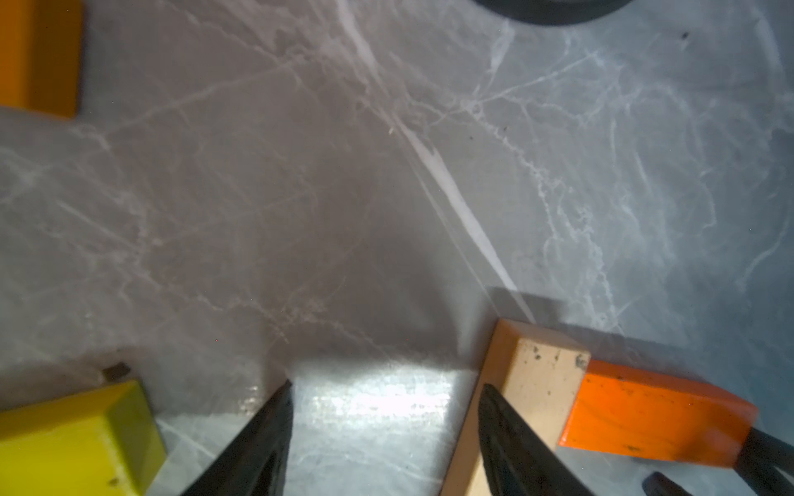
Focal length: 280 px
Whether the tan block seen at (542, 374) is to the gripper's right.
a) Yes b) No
a
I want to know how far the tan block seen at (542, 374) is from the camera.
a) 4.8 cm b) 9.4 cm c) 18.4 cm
b
